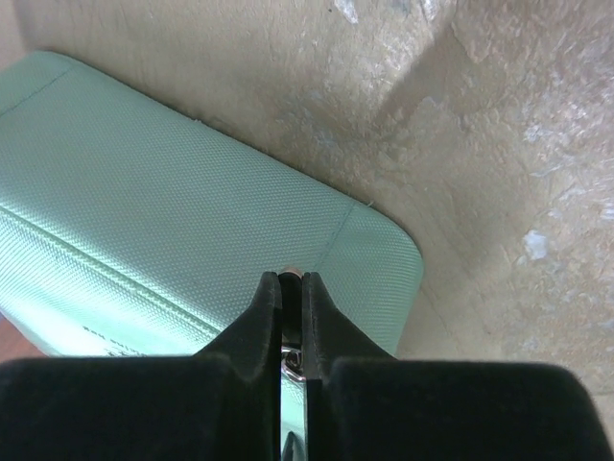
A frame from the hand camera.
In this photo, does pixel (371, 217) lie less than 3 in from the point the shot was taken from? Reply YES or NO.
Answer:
NO
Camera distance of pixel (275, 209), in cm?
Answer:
18.0 cm
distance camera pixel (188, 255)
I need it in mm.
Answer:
162 mm
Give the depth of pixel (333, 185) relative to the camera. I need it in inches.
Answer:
7.8 in
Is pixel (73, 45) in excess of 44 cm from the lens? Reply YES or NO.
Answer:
NO
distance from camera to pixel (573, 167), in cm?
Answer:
14.2 cm
